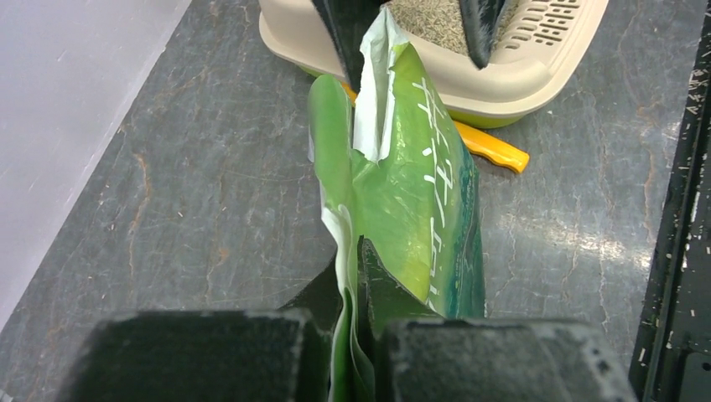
Operator: Distance the end effector must still advance to draw even with the yellow handle located at (x=505, y=155)?
Robot: 7.8 inches forward.
Operator: Is the yellow handle located at (x=505, y=155) sitting left or right of the fingertips?
Robot: The answer is right.
